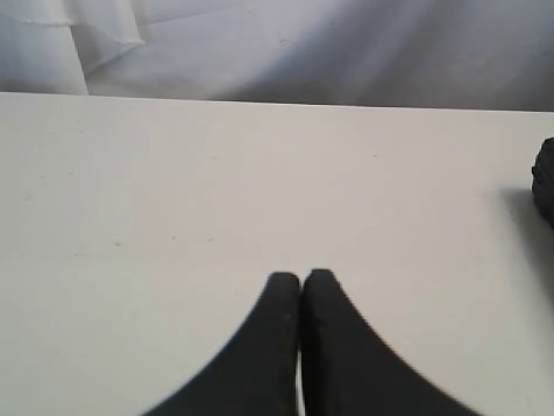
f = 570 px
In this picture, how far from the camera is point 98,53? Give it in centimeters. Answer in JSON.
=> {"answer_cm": 77.5}
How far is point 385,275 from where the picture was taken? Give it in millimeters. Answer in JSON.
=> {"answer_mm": 423}
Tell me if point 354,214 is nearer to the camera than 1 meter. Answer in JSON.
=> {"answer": true}
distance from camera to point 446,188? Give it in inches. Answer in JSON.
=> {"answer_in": 20.6}
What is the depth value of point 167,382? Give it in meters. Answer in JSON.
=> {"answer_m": 0.346}
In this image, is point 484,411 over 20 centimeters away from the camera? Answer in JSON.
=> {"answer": true}
